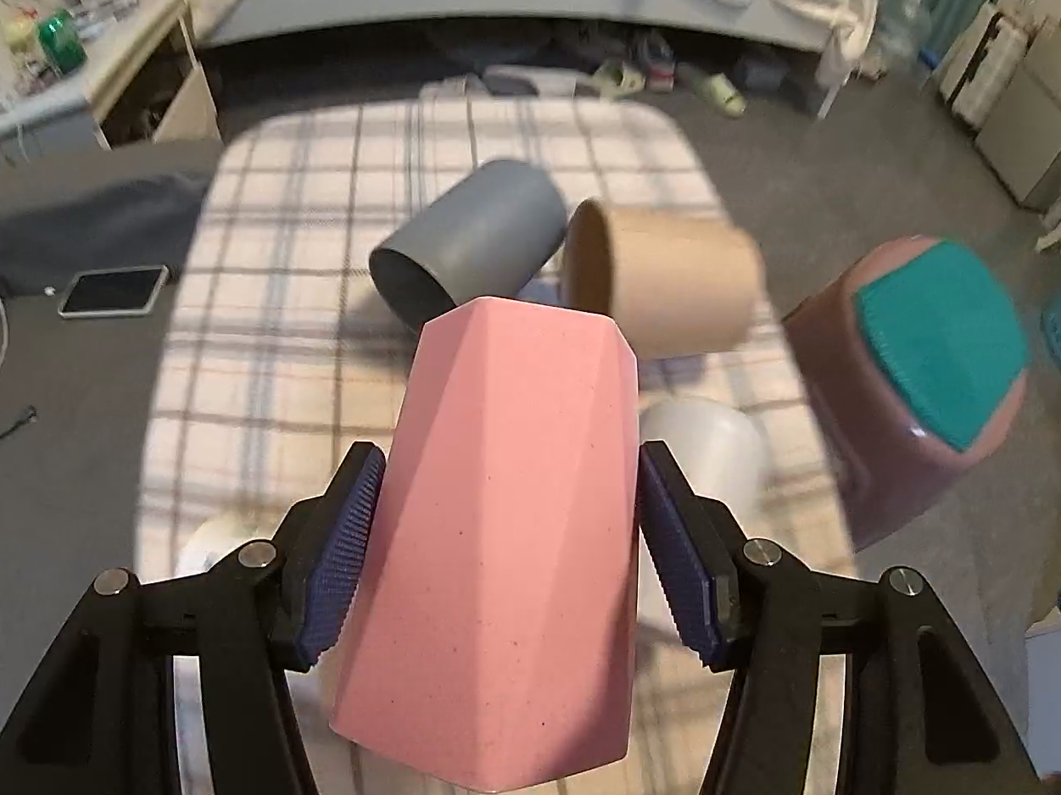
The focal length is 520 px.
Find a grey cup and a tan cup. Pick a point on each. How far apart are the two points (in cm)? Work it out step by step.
Grey cup: pixel (468, 257), depth ≈ 25.1 cm
Tan cup: pixel (670, 282), depth ≈ 23.6 cm
Offset in the image plane ≈ 9.6 cm
Depth offset = 25.1 - 23.6 = 1.5 cm
Total distance = √(offset in the image plane² + depth offset²) = √(9.6² + 1.5²) = 9.7 cm
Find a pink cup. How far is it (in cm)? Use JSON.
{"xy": [509, 536], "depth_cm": 9.1}
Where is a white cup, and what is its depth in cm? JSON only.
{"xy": [705, 443], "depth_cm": 20.0}
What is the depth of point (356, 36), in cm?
135.8
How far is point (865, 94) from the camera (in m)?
1.629
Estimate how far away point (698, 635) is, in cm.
6.4
